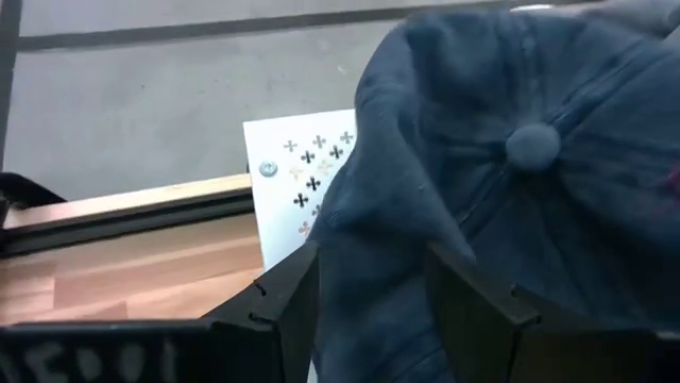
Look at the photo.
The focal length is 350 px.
depth check: pixel [43, 113] vs the white perforated-metal shelf @ [298, 182], which is farther

pixel [43, 113]

How far is pixel [305, 339] from me, looking through this camera?

8.2 centimetres

Pixel [102, 216] — depth?

31.0 centimetres

